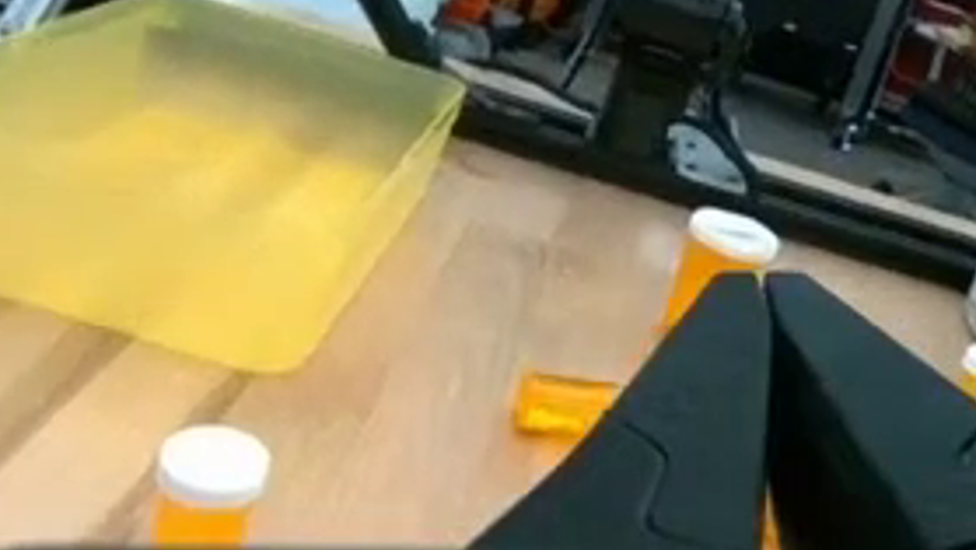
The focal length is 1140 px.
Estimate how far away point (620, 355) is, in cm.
53.8
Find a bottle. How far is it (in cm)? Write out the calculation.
Location: (215, 460)
Opposite edges: (159, 482), (264, 492)
Size in pixels = √((264 − 159)² + (492 − 482)²) = 105 px
Actual size ≈ 2.5 cm
Depth = focal length × actual size / size in pixels = 1140 × 2.5 / 105 = 27.1 cm
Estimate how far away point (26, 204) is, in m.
0.41
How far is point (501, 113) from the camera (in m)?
0.76
